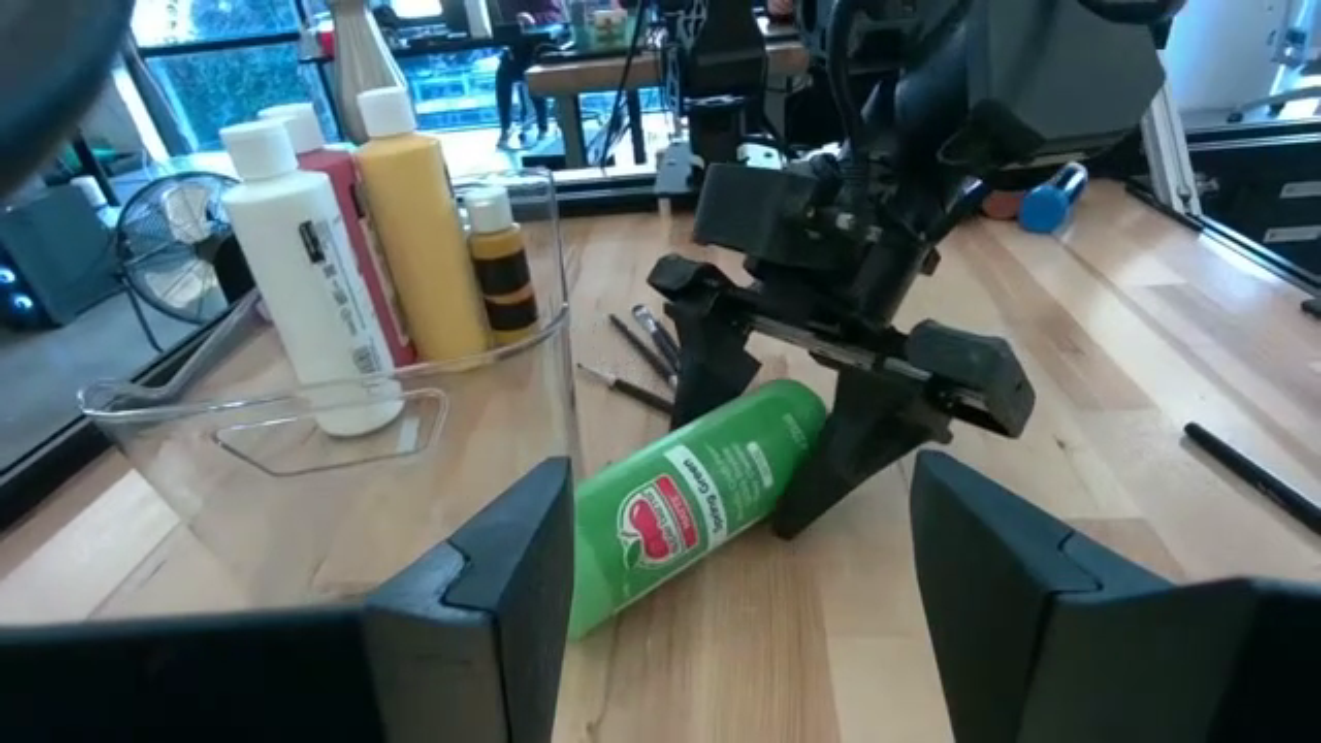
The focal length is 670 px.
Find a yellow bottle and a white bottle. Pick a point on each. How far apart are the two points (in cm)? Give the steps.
Yellow bottle: at (424, 236), depth: about 38.6 cm
White bottle: at (310, 269), depth: about 32.1 cm
Offset in the image plane: about 4.3 cm
Depth offset = 38.6 - 32.1 = 6.5 cm
Straight-line distance = sqrt(offset in the image plane^2 + depth offset^2) = sqrt(4.3^2 + 6.5^2) = 7.8 cm
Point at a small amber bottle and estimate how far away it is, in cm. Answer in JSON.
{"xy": [496, 269], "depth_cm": 41.6}
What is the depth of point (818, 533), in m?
0.279
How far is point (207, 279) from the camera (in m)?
2.450
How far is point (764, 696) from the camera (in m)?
0.219
